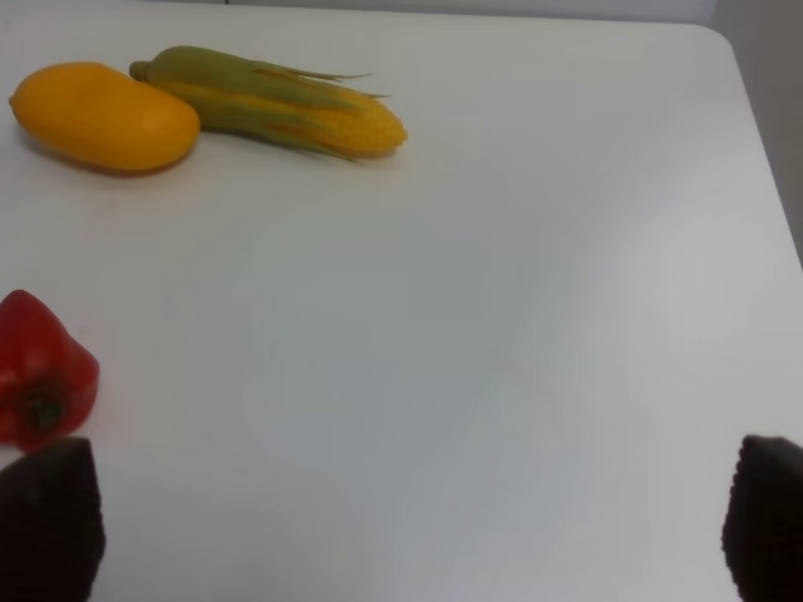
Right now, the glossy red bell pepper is 28.0 centimetres from the gripper tips.
